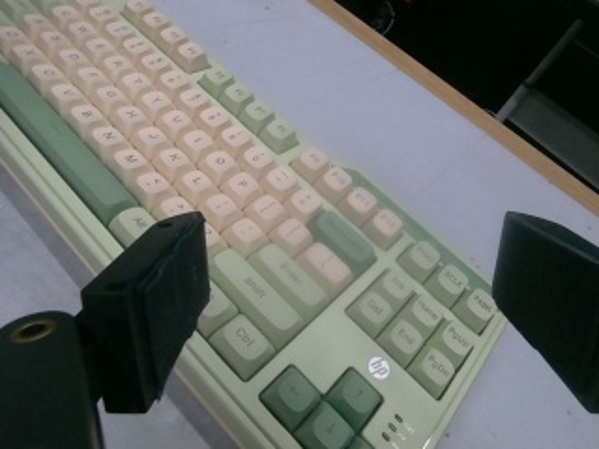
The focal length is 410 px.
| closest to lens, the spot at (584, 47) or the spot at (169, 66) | The spot at (169, 66). |
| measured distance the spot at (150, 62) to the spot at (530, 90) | 158.4 centimeters. |
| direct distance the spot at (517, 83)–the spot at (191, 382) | 167.6 centimeters. |
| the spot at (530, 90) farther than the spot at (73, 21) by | 119.6 centimeters. |
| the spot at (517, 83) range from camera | 147.8 centimeters. |
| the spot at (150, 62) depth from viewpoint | 25.4 centimeters. |
